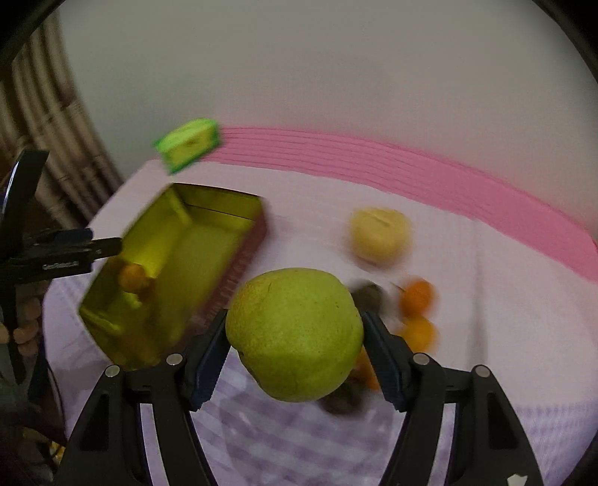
is the pear @ [295, 333] further away than 0.1 m from cam
(Y/N)

N.

Find the depth of point [142, 290].

It's roughly 0.240 m from the lens.

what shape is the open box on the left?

the open box is rectangular.

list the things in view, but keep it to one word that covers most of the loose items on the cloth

fruit

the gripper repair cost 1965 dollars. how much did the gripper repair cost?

the gripper repair cost 1965 dollars.

Please compute the straight-line distance between the pear @ [295, 333] and the apple @ [379, 236].

Estimated: 0.156 m.

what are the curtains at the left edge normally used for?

they're normally used to cover a window and block out light.

Estimate the distance between the camera and the apple @ [379, 236].

Somewhere near 0.209 m.

